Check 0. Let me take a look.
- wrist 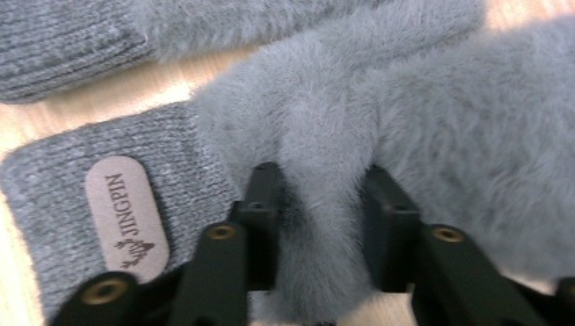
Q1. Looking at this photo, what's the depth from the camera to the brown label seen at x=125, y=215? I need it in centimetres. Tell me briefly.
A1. Around 11.8 cm.

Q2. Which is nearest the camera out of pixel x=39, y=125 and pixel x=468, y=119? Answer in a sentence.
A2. That's pixel x=468, y=119.

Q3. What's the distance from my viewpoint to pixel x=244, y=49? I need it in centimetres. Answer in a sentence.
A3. The depth is 9.8 cm.

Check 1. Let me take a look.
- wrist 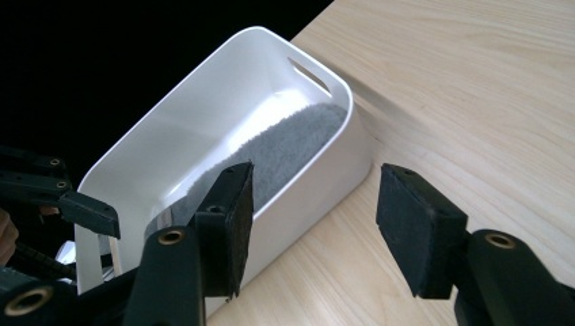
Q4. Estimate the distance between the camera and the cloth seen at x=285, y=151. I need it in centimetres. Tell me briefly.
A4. About 25.6 cm.

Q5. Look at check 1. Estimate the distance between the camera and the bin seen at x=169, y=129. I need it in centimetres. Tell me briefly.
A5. 34.6 cm from the camera.

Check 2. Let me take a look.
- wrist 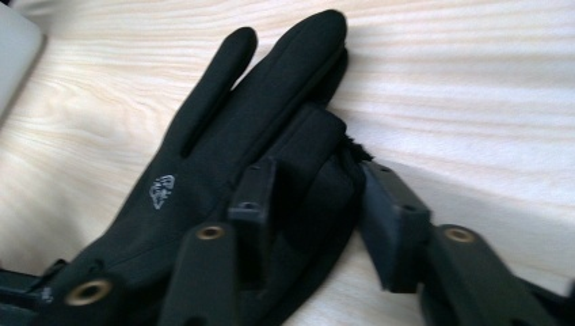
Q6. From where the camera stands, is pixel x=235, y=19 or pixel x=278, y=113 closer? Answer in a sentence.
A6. Pixel x=278, y=113 is nearer.

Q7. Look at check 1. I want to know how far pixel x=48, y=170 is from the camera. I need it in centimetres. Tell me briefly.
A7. Roughly 20.0 cm.

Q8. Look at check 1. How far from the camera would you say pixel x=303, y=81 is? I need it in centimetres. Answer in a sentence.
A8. It's about 31.5 cm away.

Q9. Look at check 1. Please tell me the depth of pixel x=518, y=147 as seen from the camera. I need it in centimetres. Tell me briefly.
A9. Roughly 23.3 cm from the viewpoint.

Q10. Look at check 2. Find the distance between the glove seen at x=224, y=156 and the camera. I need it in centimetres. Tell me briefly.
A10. About 11.4 cm.

